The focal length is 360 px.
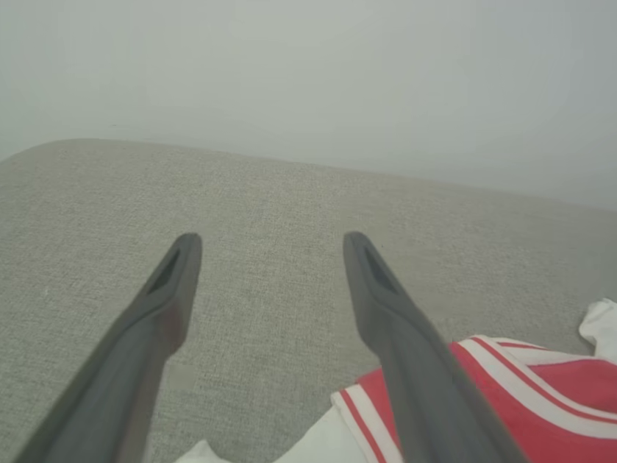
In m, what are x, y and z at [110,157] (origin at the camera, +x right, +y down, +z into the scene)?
(-0.229, -0.086, 0.399)

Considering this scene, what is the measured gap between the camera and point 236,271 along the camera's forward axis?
10.32 inches

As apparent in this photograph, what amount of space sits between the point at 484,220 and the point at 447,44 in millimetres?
295

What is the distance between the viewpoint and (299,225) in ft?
1.035

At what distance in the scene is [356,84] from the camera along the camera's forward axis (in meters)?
0.549

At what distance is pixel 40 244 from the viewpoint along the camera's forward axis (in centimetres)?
26.4

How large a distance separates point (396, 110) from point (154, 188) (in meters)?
0.395

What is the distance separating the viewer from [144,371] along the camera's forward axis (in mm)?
67

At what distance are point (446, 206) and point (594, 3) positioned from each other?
376 mm

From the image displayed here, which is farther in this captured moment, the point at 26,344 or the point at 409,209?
the point at 409,209

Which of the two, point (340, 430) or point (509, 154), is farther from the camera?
point (509, 154)

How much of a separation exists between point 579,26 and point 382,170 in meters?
0.330

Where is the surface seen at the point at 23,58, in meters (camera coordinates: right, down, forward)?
(-0.482, -0.292, 0.554)

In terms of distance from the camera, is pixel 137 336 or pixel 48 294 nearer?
pixel 137 336

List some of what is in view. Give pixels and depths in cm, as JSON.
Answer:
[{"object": "pale wall", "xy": [332, 54], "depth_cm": 52.7}, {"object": "garment", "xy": [552, 436], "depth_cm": 18.4}]

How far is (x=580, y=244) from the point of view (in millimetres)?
349

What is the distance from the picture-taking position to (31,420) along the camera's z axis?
171 millimetres

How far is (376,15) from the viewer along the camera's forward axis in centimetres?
49.3
